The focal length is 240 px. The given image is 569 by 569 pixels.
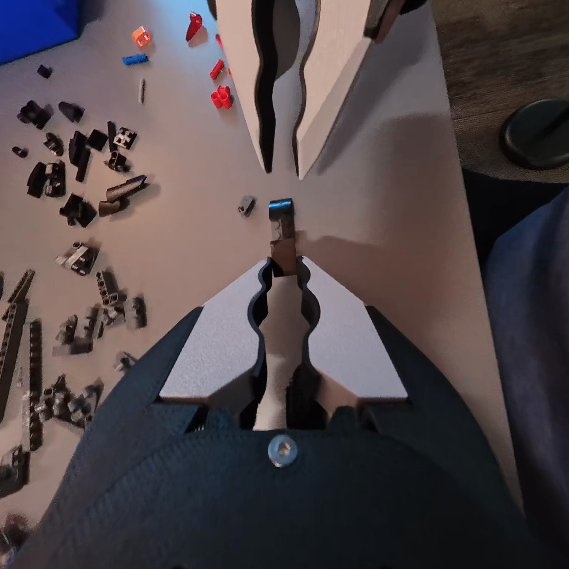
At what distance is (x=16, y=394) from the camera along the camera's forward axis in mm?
206

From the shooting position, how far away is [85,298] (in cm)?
20.3

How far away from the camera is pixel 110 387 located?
18.8 cm

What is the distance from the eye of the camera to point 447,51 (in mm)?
922

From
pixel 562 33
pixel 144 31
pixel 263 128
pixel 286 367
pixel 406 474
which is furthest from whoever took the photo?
pixel 562 33

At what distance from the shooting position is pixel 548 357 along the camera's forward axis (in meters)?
0.149

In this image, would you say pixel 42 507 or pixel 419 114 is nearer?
pixel 419 114

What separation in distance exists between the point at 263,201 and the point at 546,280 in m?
0.197

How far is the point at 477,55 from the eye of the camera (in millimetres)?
899

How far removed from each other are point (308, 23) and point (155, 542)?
0.295 meters

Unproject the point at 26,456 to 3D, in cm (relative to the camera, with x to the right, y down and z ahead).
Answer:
(-20.9, 13.9, 19.3)

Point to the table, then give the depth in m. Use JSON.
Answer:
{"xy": [354, 215], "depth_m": 0.166}

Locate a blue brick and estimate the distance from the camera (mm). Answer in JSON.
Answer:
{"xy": [134, 59], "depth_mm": 218}

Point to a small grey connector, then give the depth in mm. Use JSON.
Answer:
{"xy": [247, 205], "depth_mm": 175}

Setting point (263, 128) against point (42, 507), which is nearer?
point (263, 128)

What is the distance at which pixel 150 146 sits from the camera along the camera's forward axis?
8.22 inches

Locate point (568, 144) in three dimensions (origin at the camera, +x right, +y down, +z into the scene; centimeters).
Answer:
(91.7, -45.2, 77.0)

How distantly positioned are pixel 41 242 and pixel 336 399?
29.3cm

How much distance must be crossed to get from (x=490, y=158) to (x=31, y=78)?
1.188 meters

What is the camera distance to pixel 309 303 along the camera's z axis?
0.333 feet

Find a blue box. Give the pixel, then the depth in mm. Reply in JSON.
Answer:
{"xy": [30, 24], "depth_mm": 227}
